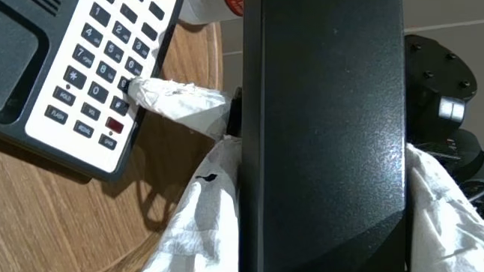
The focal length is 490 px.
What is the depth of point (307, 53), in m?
0.098
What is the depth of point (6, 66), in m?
0.270
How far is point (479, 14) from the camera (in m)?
0.935
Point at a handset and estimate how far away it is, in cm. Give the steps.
Location: (324, 130)
Edges: (242, 170), (403, 160)
Apparent span = sqrt((403 - 242)^2 + (170 - 160)^2) = 161 px
Physical span: about 3.3 cm
Depth = focal length * physical span / apparent span = 490 * 3.3 / 161 = 10.0 cm
